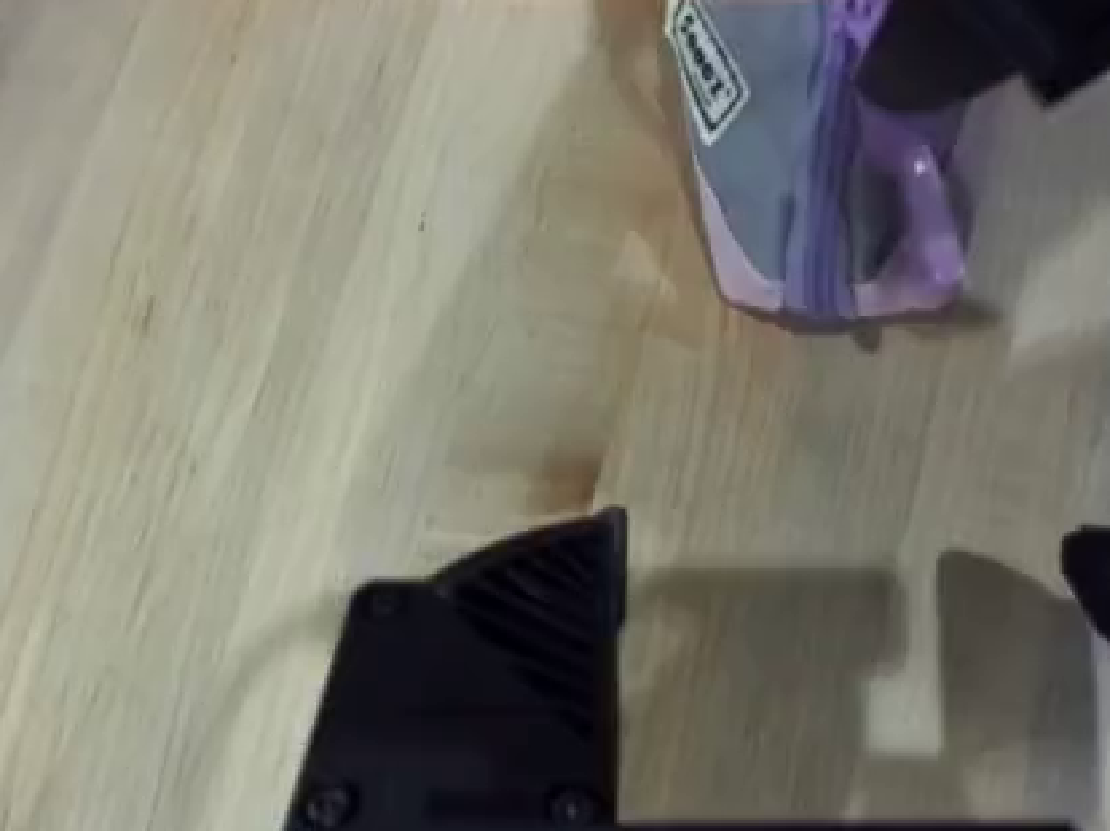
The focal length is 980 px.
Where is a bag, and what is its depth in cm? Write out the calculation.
Pixel: (829, 226)
Edges: (695, 161), (947, 157)
Apparent size = √((947 − 695)² + (161 − 157)²) = 252 px
Physical size ≈ 7.1 cm
Distance from the camera = focal length × physical size / apparent size = 980 × 7.1 / 252 = 27.6 cm
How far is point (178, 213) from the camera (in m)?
0.303
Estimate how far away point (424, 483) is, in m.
0.289
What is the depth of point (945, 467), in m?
0.291
